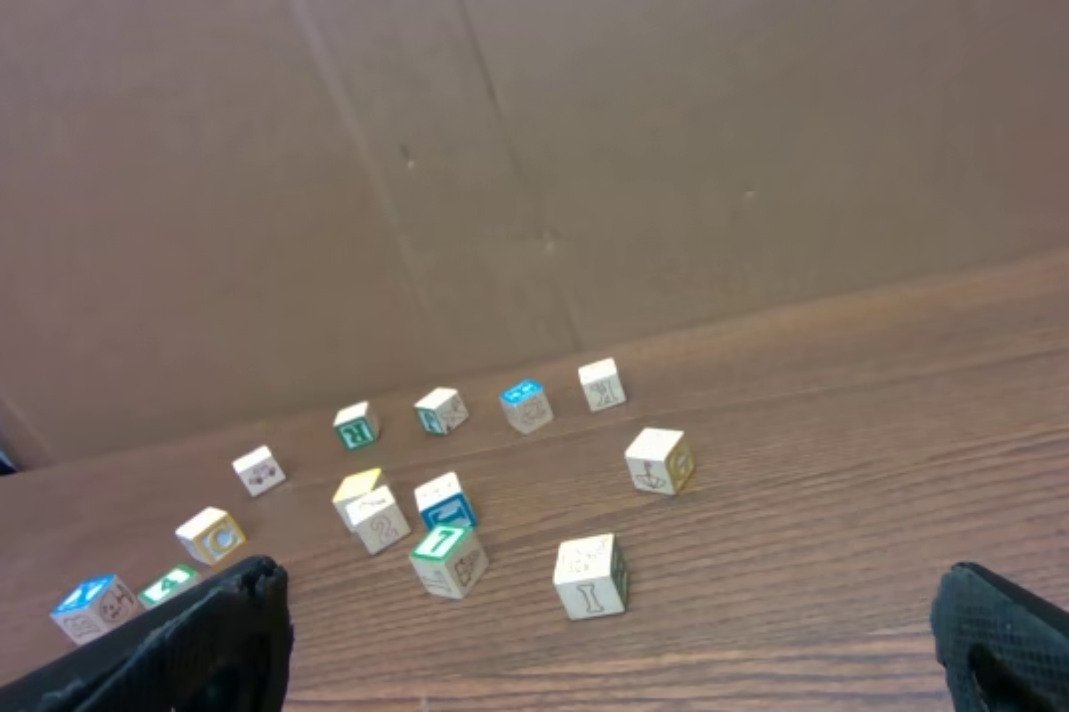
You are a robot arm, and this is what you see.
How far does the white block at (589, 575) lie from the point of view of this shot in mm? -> About 326 millimeters.
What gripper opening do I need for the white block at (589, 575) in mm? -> I'd say 39 millimeters.
